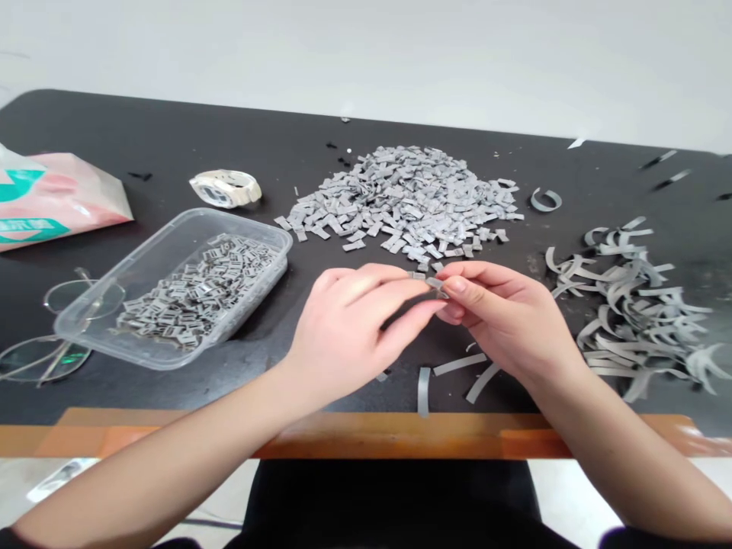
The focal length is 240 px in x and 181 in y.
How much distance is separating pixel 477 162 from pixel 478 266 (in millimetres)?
318

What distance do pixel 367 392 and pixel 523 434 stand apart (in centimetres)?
15.7

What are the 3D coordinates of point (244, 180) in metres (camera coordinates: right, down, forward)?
(-0.150, -0.158, 0.323)

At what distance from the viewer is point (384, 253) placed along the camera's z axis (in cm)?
29.5

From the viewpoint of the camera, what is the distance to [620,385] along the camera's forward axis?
221 mm

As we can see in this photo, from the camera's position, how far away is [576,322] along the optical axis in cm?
25.0

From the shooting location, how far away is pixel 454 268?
0.541 ft

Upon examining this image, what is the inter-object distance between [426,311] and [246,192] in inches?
11.38

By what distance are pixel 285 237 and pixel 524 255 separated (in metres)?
0.289

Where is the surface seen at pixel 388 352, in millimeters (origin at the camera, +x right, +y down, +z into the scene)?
(14, 63, 145)

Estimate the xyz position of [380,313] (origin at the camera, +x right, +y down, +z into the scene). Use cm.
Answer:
(0.8, 3.0, 13.7)

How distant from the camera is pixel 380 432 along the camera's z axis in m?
0.216

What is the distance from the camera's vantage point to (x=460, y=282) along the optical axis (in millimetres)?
146

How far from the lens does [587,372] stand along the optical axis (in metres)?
0.138

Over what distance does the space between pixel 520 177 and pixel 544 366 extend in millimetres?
374

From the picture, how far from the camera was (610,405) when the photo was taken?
0.451 ft

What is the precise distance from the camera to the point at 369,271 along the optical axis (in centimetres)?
15.1

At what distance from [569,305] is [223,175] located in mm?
487
